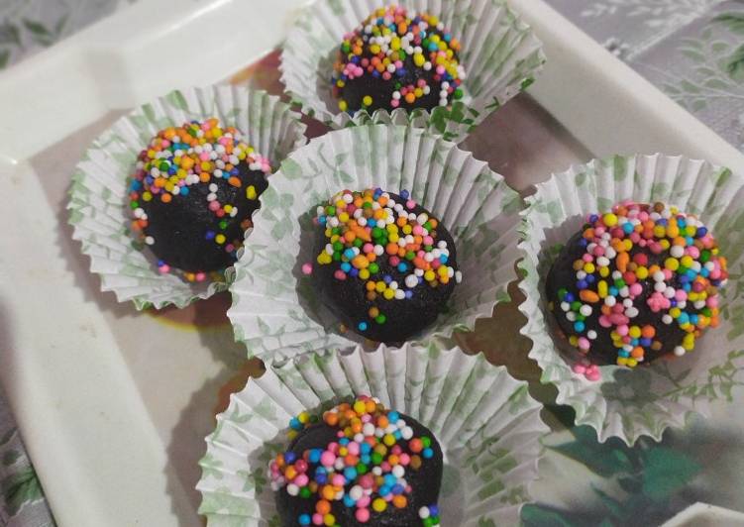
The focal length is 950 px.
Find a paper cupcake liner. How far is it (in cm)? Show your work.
Location: (404, 384)
Opposite edges: (208, 438), (541, 423)
Apparent size = sqrt((541 - 208)^2 + (438 - 423)^2) = 333 px
Real size ≈ 5.9 cm
Distance from the camera = focal length * real size / apparent size = 950 * 5.9 / 333 = 16.8 cm
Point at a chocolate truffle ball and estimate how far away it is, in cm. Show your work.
Location: (637, 283)
Opposite edges: (556, 319), (716, 250)
Apparent size = sqrt((716 - 556)^2 + (319 - 250)^2) = 174 px
Real size ≈ 3.2 cm
Distance from the camera = focal length * real size / apparent size = 950 * 3.2 / 174 = 17.5 cm
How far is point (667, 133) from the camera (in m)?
0.200
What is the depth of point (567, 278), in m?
0.177
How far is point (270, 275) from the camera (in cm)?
18.5
